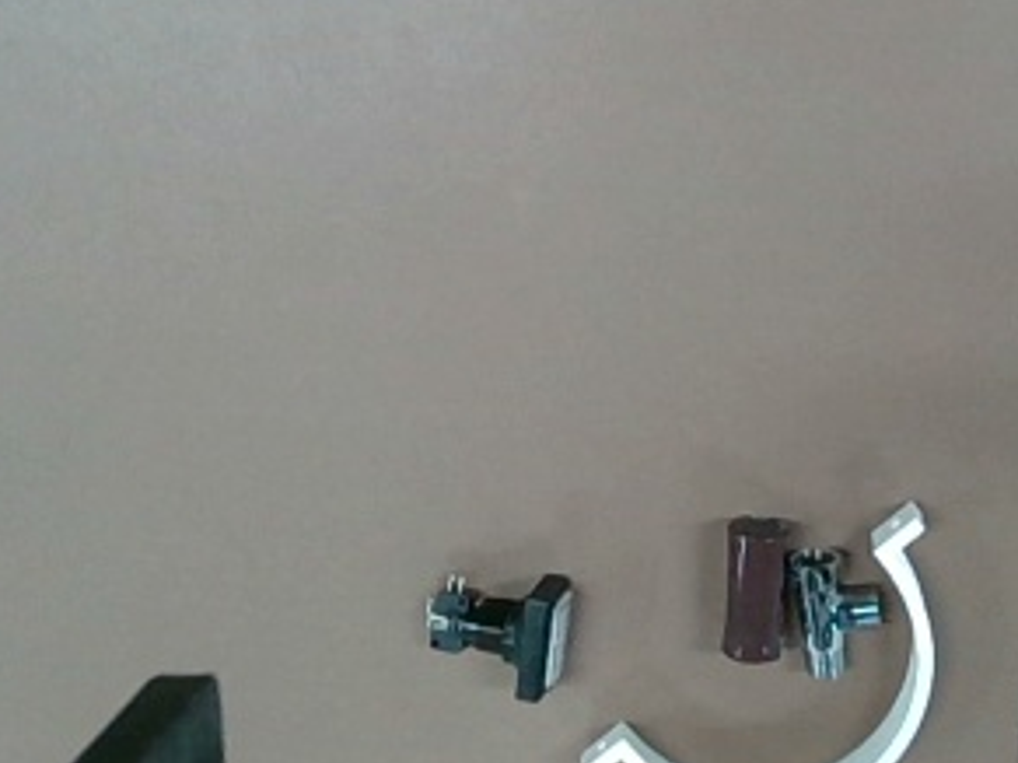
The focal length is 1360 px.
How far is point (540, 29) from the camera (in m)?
0.609
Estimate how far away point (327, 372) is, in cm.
63.0
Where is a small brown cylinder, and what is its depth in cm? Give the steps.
Pixel: (753, 537)
Edge pixels: (752, 663), (761, 520)
Apparent size = √((761 - 752)² + (663 - 520)²) = 143 px
Physical size ≈ 6.6 cm
Distance = focal length · physical size / apparent size = 1360 · 6.6 / 143 = 62.8 cm
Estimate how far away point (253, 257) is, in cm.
62.3
